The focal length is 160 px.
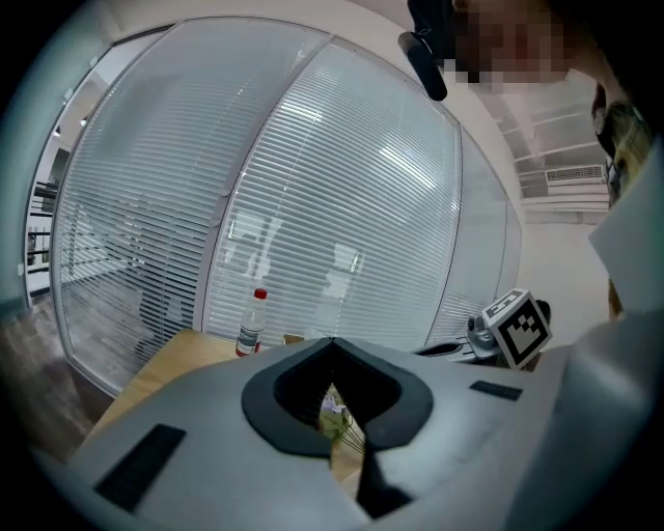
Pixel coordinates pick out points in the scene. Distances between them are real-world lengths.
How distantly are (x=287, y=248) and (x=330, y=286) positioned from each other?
0.202 m

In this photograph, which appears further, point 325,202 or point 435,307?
point 435,307

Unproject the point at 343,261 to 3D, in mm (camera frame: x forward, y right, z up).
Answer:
(567, 42, 9)

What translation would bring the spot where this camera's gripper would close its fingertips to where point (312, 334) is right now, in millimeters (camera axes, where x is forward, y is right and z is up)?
(341, -68, -161)

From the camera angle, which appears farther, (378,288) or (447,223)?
(447,223)

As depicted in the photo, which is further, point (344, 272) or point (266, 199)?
point (344, 272)

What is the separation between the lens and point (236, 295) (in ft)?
1.489

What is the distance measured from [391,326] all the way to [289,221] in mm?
620

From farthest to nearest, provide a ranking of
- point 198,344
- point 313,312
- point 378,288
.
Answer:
point 378,288
point 313,312
point 198,344

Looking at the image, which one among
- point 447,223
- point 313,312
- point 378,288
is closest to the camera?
point 313,312

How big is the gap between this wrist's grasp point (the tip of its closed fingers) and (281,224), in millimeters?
451

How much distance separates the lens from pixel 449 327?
2.744 ft

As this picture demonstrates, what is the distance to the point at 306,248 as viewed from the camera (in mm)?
519

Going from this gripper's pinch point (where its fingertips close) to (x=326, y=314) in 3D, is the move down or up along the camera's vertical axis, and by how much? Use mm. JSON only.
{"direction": "down", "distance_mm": 135}

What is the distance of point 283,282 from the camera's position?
1.656ft

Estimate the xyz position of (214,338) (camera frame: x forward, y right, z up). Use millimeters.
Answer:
(412, -386, -244)

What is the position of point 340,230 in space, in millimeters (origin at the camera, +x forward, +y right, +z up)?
(552, 30, 121)

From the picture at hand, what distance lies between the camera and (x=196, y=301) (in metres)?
0.394

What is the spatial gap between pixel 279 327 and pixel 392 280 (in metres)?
0.488

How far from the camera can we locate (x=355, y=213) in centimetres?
56.4

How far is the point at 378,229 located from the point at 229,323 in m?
0.641

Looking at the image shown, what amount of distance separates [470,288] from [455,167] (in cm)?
82.3

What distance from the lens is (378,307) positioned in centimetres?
63.5

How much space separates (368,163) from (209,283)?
28.63 inches

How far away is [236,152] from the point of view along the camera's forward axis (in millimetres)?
392

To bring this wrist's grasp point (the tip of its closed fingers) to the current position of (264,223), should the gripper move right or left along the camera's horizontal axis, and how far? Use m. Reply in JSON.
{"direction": "left", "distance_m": 0.225}

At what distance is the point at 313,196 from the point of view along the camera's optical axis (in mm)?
510
